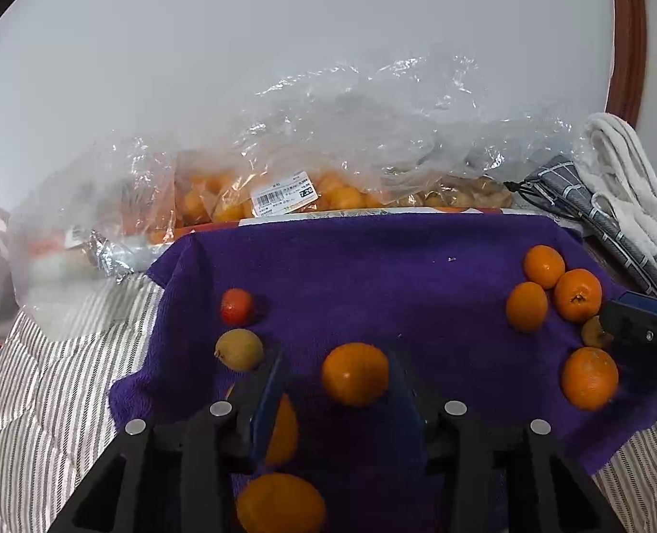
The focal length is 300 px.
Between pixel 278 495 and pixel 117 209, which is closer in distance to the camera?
pixel 278 495

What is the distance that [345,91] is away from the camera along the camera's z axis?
26.6 centimetres

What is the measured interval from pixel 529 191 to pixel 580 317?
0.726 feet

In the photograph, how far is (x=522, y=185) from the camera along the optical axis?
32.0 cm

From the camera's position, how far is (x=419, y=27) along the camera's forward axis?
0.246 m

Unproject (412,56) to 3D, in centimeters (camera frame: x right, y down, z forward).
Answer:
(8.5, -22.0, 24.1)

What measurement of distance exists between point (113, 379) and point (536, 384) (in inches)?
10.46

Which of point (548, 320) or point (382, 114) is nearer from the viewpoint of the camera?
point (548, 320)

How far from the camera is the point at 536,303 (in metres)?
0.157

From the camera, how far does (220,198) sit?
0.849 feet

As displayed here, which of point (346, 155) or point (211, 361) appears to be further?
point (346, 155)

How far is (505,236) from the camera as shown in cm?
22.9

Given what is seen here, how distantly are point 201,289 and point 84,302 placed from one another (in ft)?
0.446

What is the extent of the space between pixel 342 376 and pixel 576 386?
137 mm

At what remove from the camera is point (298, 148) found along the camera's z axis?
272 mm

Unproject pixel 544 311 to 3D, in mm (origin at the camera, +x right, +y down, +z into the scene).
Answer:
(143, 29, 156)

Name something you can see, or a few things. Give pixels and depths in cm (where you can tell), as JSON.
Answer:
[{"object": "striped bedcover", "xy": [55, 399]}, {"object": "small red fruit", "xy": [236, 306], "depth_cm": 16.6}, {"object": "yellow-green loquat-like fruit", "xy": [240, 350], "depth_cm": 14.2}, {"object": "purple towel", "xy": [390, 280], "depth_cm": 20.8}]

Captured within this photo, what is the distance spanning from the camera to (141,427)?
0.061 metres
